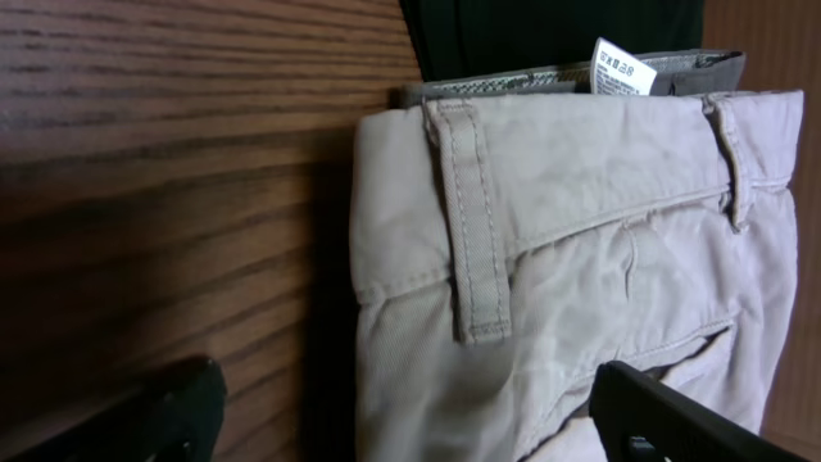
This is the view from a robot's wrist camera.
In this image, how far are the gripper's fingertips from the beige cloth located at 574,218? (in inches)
2.7 in.
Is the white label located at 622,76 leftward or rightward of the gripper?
Right.
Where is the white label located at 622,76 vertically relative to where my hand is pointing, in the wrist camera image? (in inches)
2.3 in up.
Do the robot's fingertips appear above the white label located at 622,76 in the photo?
No.
